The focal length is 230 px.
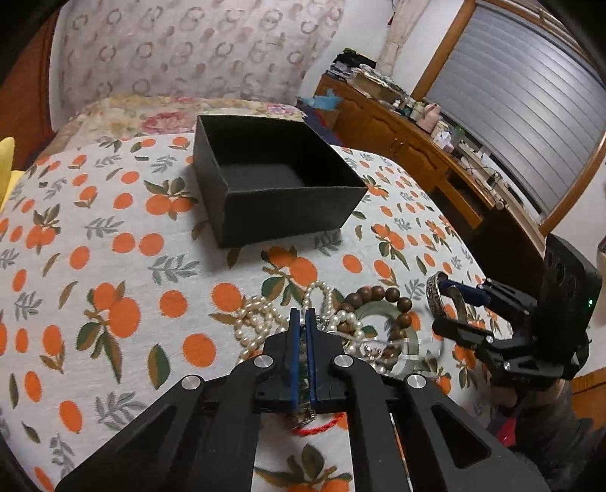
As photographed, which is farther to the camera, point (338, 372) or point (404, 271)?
point (404, 271)

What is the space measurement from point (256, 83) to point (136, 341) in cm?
215.4

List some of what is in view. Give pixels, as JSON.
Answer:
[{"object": "red cord", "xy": [323, 428]}]

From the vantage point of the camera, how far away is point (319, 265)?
0.651 feet

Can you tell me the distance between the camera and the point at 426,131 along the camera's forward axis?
1.373 meters

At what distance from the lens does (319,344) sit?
8.9 centimetres

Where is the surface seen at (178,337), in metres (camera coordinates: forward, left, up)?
(0.122, 0.076, -0.049)

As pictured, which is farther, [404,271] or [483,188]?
[483,188]

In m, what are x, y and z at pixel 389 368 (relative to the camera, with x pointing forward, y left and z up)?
(0.159, -0.068, -0.087)

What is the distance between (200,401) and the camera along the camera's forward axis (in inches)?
2.37

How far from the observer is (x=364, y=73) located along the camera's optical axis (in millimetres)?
1338

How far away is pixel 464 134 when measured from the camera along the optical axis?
1203 mm

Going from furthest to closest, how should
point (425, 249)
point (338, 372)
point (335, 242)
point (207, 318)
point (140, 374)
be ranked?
1. point (425, 249)
2. point (335, 242)
3. point (207, 318)
4. point (140, 374)
5. point (338, 372)

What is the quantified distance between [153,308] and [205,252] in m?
0.058

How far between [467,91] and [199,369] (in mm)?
2146

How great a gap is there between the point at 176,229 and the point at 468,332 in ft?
0.796

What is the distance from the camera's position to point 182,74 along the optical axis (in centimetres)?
121.7

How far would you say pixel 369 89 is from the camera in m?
1.403
